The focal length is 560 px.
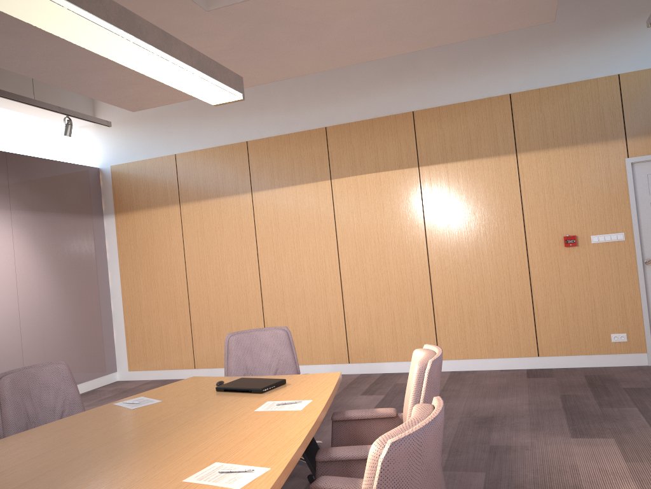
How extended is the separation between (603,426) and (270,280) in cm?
421

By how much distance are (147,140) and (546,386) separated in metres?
5.88

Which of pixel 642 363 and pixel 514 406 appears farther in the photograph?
pixel 642 363

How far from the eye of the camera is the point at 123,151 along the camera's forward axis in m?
7.94

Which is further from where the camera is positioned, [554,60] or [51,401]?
[554,60]

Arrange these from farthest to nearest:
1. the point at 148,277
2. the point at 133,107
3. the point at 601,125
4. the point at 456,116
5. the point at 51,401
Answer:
the point at 148,277, the point at 456,116, the point at 601,125, the point at 133,107, the point at 51,401

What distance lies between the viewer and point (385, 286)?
6.71m

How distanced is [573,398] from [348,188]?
337 cm

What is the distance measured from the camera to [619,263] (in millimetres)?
5899

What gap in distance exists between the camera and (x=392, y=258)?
6.68 metres

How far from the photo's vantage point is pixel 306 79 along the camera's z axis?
277 inches

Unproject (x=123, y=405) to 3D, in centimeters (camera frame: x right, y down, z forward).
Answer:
(-106, 85, 296)

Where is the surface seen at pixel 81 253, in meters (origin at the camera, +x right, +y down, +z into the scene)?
(-3.28, 0.12, 7.58)

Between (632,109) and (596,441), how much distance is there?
12.0ft

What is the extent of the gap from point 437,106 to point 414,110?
0.27 meters

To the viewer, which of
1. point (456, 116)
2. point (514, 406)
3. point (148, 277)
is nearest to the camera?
point (514, 406)

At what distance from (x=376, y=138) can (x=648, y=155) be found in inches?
114

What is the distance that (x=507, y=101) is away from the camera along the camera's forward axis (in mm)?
6256

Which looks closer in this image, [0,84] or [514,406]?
[514,406]

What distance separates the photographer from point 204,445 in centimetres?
216

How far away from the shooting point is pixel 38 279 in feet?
22.5

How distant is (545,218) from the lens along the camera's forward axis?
6135mm

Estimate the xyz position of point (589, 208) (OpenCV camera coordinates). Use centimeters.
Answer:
(280, -38, 599)
